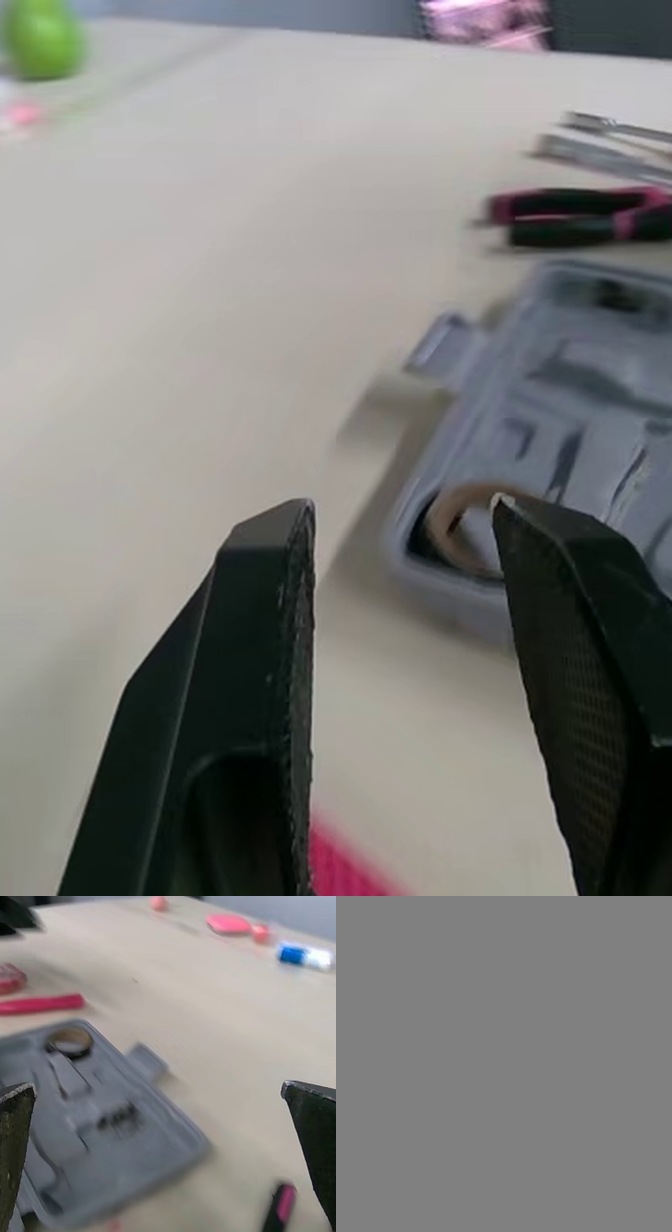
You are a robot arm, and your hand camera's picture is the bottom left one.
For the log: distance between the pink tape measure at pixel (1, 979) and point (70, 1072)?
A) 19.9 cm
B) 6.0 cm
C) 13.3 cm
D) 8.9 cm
A) 19.9 cm
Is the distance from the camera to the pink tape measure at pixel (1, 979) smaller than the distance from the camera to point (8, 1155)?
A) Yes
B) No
B) No
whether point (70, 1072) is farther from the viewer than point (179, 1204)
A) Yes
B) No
A) Yes
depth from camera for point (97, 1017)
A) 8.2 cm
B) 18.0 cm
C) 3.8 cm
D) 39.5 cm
D) 39.5 cm
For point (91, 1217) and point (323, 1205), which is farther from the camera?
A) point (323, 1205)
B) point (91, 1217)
B) point (91, 1217)
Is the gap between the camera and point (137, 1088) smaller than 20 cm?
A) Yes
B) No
B) No
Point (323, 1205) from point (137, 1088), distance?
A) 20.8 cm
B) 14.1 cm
A) 20.8 cm
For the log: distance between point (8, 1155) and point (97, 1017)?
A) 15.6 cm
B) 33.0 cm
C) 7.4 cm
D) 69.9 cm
B) 33.0 cm
